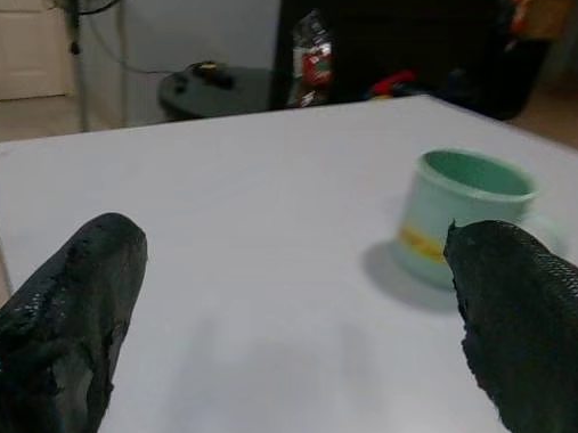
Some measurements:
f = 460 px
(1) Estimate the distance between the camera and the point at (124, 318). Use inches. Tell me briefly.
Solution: That's 3.5 in.
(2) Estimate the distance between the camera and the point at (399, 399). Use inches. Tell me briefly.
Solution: That's 9.9 in.
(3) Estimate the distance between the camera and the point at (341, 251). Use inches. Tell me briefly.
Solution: That's 14.2 in.
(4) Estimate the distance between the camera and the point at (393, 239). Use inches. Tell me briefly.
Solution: That's 14.8 in.
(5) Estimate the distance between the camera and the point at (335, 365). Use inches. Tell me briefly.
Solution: That's 10.5 in.
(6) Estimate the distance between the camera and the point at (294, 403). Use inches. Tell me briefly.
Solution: That's 9.5 in.
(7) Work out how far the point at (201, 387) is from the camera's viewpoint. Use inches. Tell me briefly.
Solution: It's 9.6 in away.
